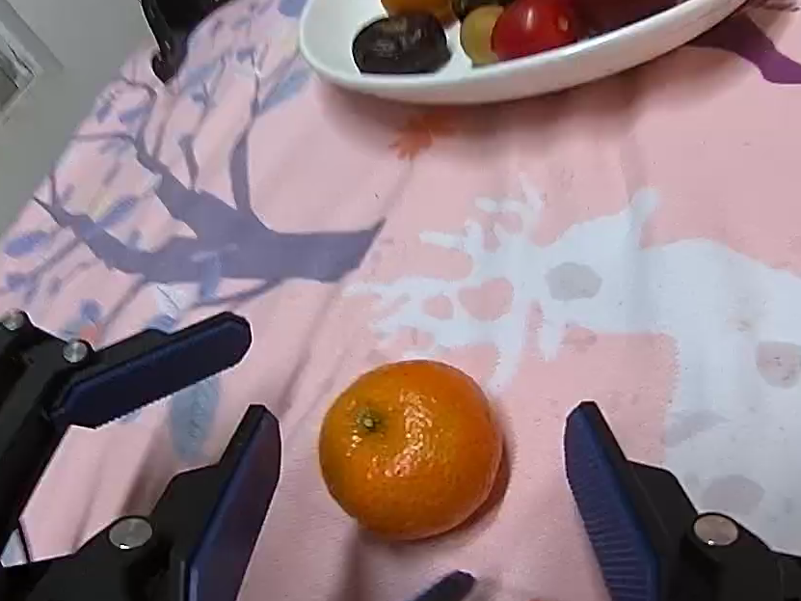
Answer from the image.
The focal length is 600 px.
Width-wise, the single mandarin comes in at 4.5 cm.
Comparing the white oval plate and the single mandarin, the more distant object is the white oval plate.
